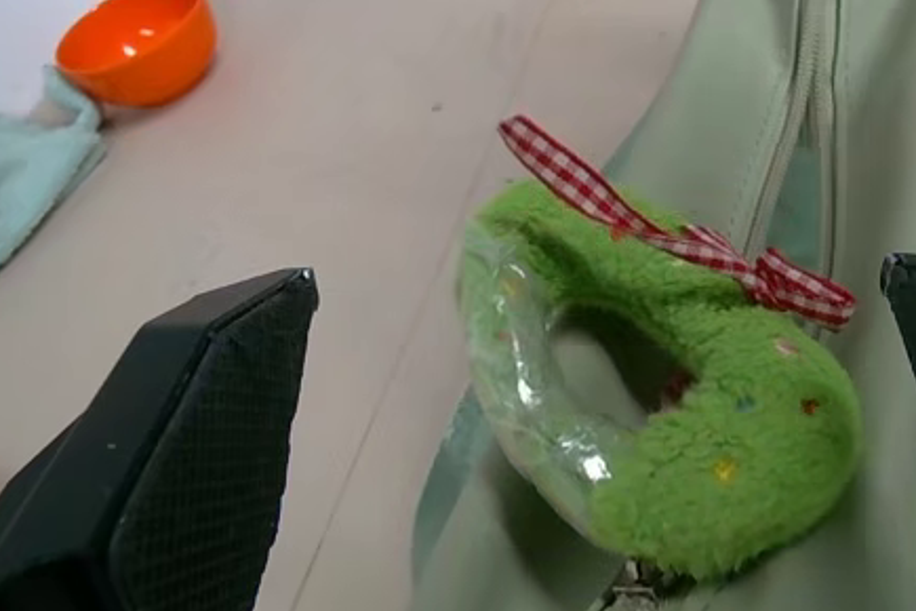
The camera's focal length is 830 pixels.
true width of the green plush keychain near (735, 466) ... 0.071 meters
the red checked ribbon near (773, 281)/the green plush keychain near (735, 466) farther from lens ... the red checked ribbon
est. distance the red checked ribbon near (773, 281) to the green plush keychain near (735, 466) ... 0.036 meters
